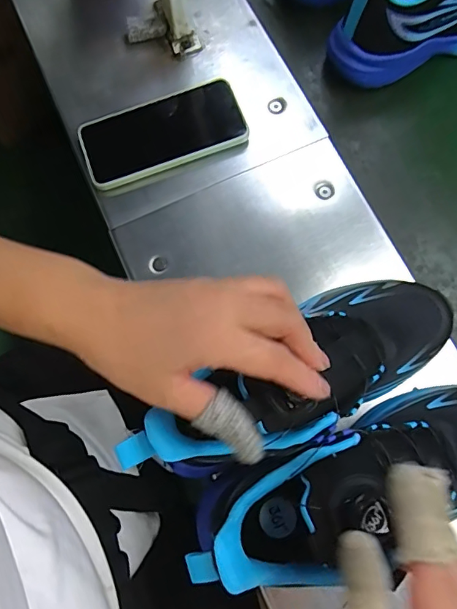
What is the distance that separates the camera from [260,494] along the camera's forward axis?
11.54 inches

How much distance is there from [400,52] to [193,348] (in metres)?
0.41

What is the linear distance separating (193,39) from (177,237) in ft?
0.76

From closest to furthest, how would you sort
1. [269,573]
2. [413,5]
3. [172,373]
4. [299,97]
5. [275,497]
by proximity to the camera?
[172,373] → [269,573] → [275,497] → [413,5] → [299,97]

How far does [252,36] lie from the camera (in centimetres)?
50.8

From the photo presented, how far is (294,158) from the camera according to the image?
0.47m

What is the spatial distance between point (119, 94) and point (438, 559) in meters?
0.48

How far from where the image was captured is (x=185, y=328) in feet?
0.78

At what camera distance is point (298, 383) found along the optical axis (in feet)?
0.85

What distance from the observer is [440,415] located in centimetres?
33.3

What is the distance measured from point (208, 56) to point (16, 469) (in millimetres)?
447

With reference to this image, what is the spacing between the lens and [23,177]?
1.34 metres

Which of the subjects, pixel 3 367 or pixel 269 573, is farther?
pixel 3 367

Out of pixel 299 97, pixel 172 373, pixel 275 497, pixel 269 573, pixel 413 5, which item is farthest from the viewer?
pixel 299 97

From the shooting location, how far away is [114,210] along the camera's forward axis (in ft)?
1.50

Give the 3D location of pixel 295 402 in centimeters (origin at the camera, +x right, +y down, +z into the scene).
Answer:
(4.1, 5.9, 28.1)

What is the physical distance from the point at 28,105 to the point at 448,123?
41.61 inches

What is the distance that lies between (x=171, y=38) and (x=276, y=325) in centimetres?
40.2

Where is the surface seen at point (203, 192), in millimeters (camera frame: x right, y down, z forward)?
(-25, -111, 458)

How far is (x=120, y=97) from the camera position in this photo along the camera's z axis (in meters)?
0.48

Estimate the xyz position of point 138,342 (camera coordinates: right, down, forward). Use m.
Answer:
(-0.046, 0.020, 0.240)

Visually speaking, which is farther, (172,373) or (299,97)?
(299,97)

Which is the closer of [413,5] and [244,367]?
[244,367]
